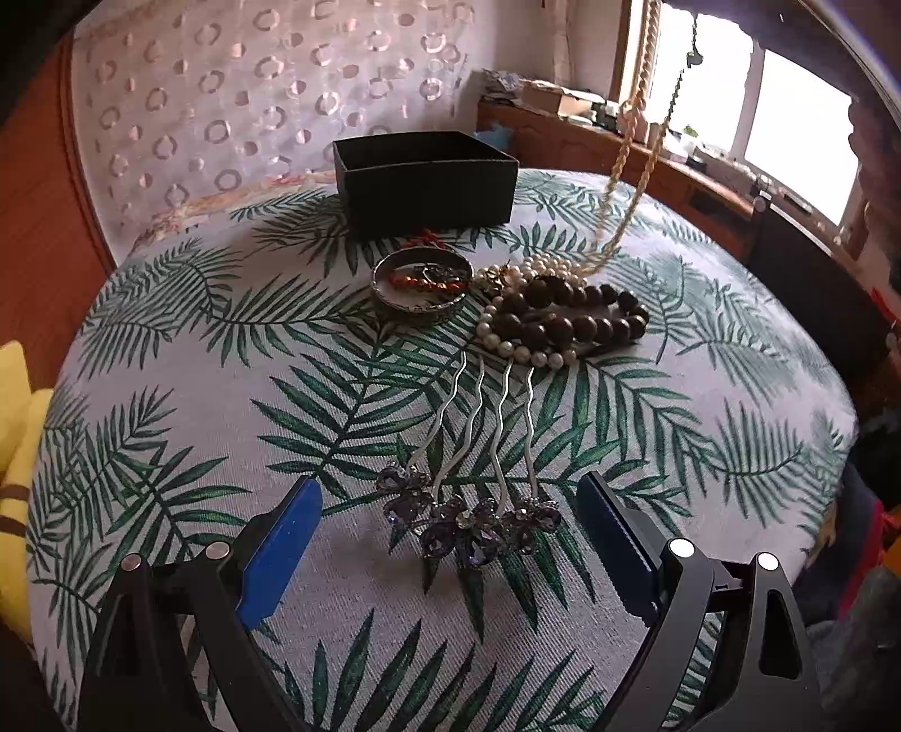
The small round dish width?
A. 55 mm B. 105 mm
A
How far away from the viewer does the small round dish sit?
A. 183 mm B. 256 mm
A
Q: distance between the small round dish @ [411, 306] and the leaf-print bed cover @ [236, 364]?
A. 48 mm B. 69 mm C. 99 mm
C
